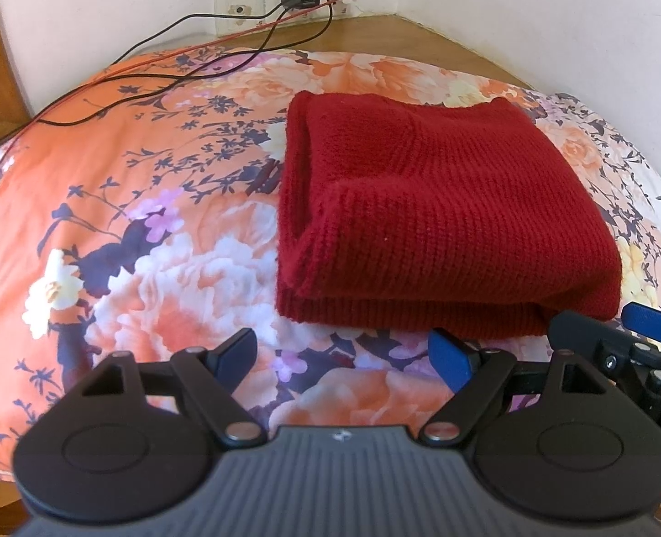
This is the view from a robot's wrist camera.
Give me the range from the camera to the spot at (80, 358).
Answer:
18.0 cm
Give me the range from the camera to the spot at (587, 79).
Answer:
38.0 cm
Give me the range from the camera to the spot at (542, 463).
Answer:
4.5 cm
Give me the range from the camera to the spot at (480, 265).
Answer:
13.8 cm
